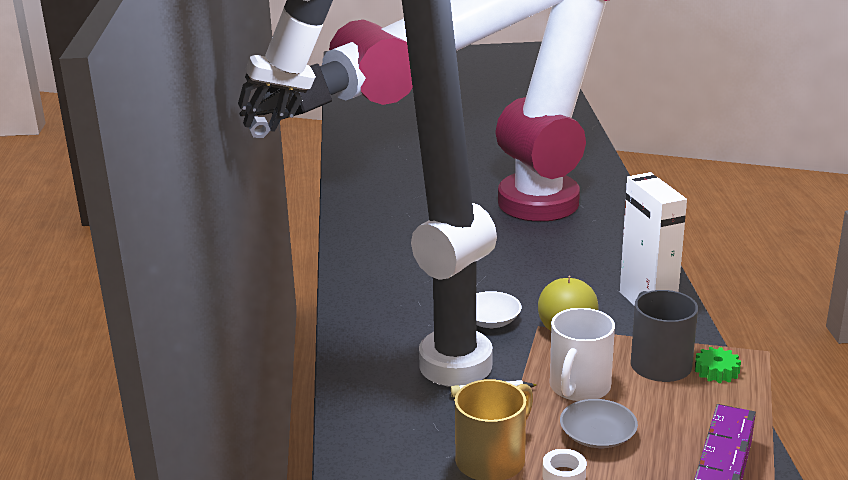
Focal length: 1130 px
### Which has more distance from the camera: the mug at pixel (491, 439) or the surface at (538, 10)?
My answer is the surface at (538, 10).

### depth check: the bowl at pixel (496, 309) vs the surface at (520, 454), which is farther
The farther one is the bowl at pixel (496, 309).

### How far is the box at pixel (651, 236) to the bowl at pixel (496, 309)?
The distance is about 24 centimeters.

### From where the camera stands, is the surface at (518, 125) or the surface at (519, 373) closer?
The closer one is the surface at (519, 373).

